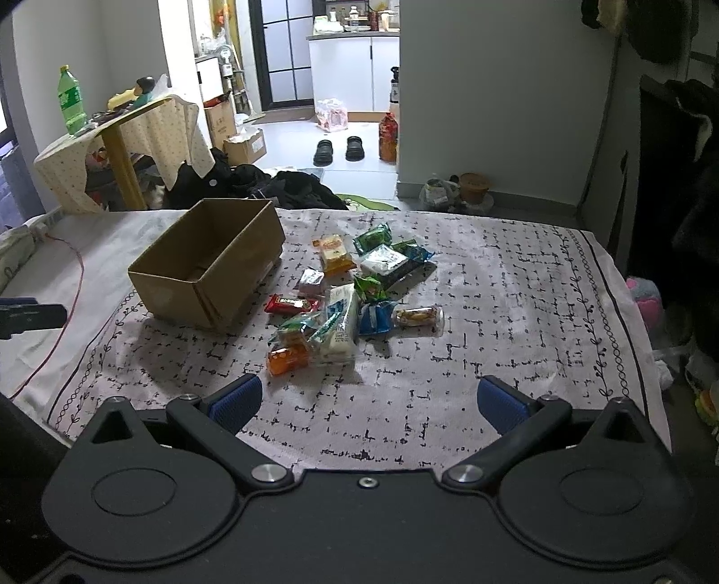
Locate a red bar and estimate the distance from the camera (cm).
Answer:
[292, 304], 44.5 cm

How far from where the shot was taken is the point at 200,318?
15.44 inches

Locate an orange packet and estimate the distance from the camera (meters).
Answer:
(287, 359), 0.377 meters

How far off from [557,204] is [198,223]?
5.010ft

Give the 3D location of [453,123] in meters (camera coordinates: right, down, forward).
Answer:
(0.359, -0.735, 1.268)

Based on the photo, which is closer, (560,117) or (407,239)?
(407,239)

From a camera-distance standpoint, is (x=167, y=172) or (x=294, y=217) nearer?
(x=294, y=217)

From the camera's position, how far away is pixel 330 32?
1.949 m

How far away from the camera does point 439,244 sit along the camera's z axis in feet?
1.765

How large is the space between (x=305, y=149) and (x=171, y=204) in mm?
1000

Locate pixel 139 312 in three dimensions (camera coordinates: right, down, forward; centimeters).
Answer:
(-37.2, 2.6, 45.1)

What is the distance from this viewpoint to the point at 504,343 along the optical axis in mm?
391

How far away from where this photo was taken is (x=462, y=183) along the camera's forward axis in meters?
1.336

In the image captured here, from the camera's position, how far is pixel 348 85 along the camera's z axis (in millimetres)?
2240

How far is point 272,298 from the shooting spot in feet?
1.481

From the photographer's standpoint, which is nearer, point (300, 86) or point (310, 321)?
point (310, 321)

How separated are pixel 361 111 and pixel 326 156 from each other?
87.9 centimetres

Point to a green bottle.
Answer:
(72, 101)

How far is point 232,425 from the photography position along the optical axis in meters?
0.100

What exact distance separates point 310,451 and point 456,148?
1388mm
